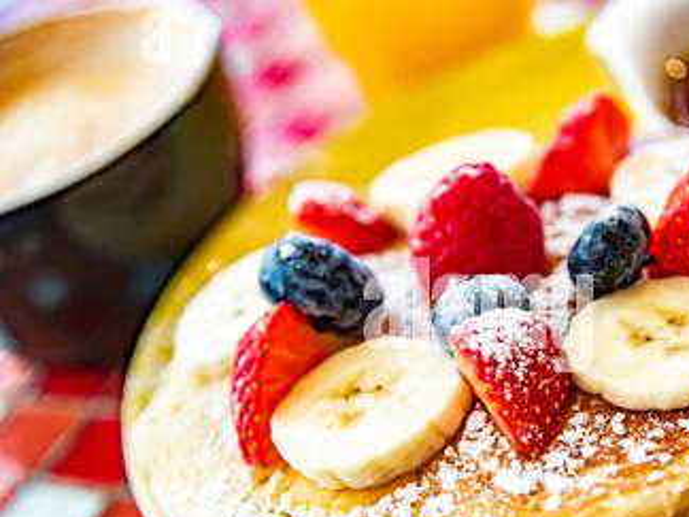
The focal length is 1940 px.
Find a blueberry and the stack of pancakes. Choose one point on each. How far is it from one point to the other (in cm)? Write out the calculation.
Blueberry: at (320, 284), depth ≈ 30.7 cm
Stack of pancakes: at (594, 479), depth ≈ 27.8 cm
Gap in the image plane ≈ 5.1 cm
Depth gap = 30.7 - 27.8 = 2.9 cm
Total distance = sqrt(gap in the image plane^2 + depth gap^2) = sqrt(5.1^2 + 2.9^2) = 5.9 cm
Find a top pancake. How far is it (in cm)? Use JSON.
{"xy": [592, 443], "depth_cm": 28.5}
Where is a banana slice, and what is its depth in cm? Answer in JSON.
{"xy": [371, 413], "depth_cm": 29.8}
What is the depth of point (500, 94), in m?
0.409
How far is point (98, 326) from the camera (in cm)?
38.7
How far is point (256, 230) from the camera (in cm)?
38.7
